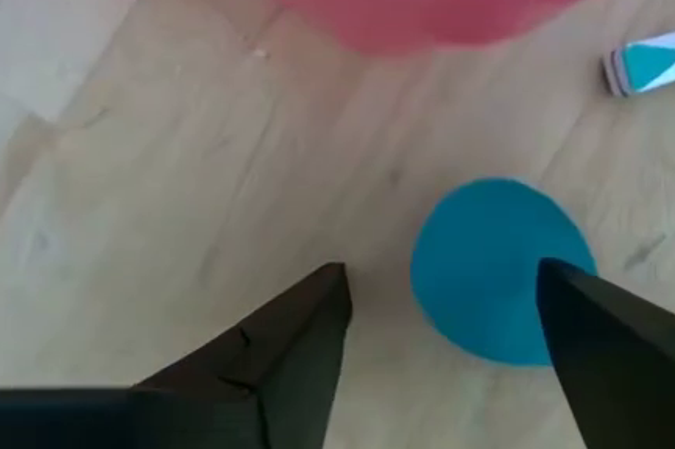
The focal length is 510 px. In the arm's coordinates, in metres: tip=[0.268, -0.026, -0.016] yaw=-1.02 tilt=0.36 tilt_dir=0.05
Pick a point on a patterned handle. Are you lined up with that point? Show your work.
Patterned handle: pixel (674, 56)
Going straight down, the gripper lands at: (436, 275)
Error right in the image ≈ 0.052 m
Error up in the image ≈ 0.048 m
Image right, in the arm's axes = (cos(yaw), sin(yaw)) = (cos(-1.02), sin(-1.02)) = (0.523, -0.852)
Image up, in the arm's axes = (-sin(yaw), cos(yaw)) = (0.852, 0.523)
Move = error right × image right + error up × image up = 0.052 × (0.523, -0.852) + 0.048 × (0.852, 0.523) = (0.068, -0.019) m
Target = tip + move = (0.268, -0.026) + (0.068, -0.019) = (0.336, -0.045) m
Distance to move = √(0.068² + (-0.019)²) = 0.071 m
Lined up (within 0.02 m)? 0.071 ≥ 0.02, so no
